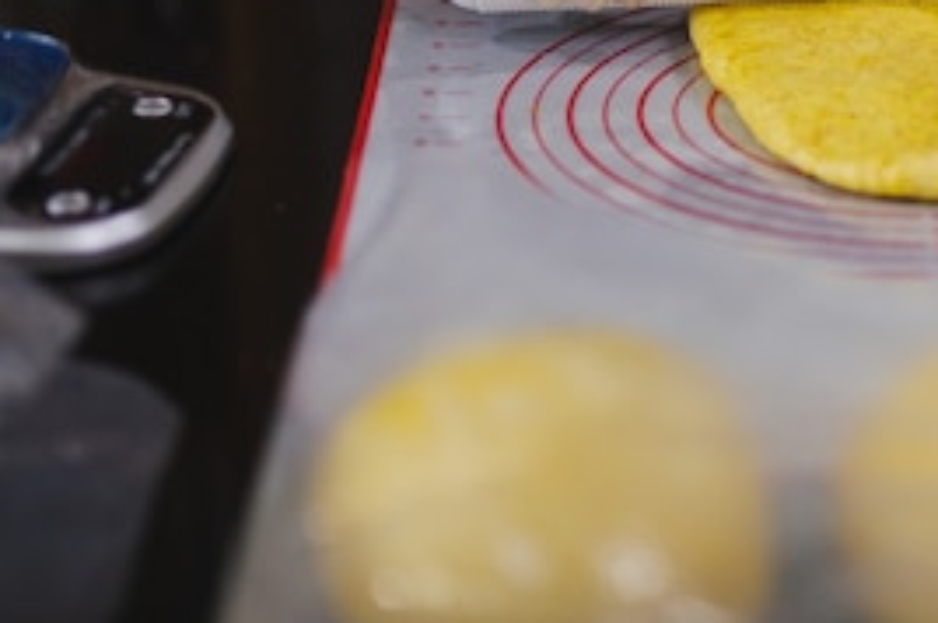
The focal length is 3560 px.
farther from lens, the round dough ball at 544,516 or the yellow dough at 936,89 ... The yellow dough.
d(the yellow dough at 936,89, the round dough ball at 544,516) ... 35.5 centimeters.
